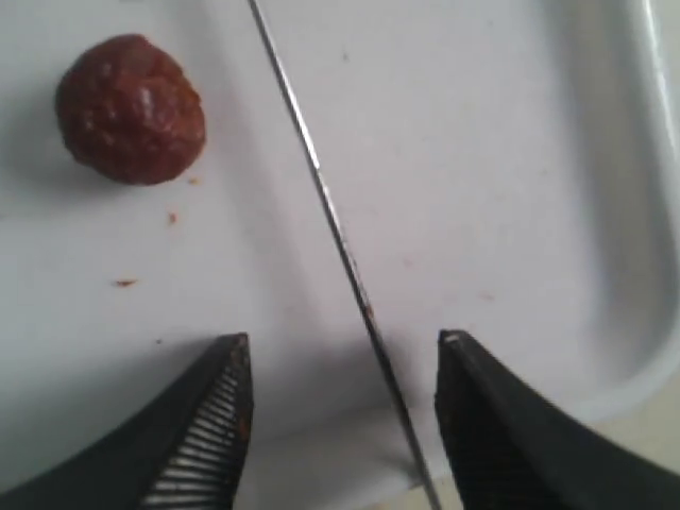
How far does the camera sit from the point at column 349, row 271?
I'd say 12.1 cm.
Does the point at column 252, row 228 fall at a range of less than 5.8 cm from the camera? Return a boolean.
False
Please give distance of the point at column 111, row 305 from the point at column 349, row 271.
Around 5.3 cm, point to point.
